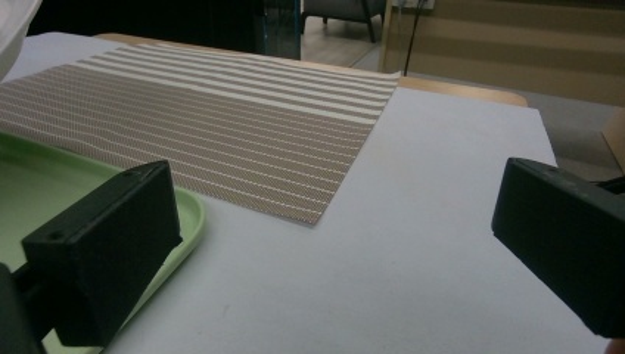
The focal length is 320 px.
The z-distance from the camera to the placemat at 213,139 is 294 mm.
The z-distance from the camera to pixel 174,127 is 311 mm.
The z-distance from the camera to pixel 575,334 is 153 mm.
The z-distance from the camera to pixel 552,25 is 1200 mm.
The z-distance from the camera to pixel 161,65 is 456 mm.
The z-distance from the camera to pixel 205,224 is 209 mm.
